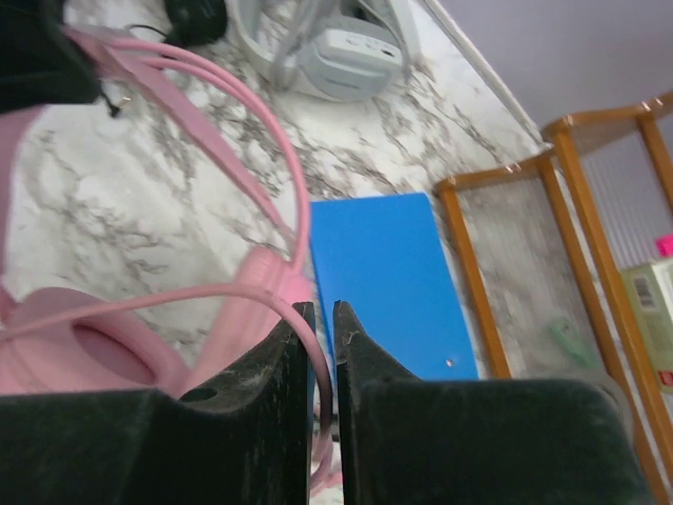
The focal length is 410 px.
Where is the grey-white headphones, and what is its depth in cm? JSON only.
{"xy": [344, 49], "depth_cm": 40.3}
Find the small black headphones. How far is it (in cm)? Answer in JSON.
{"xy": [200, 21], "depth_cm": 41.9}
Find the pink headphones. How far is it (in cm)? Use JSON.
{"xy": [66, 341], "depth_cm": 21.4}
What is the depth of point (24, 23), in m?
0.159
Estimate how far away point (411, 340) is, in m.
0.448
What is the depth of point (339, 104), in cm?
50.1
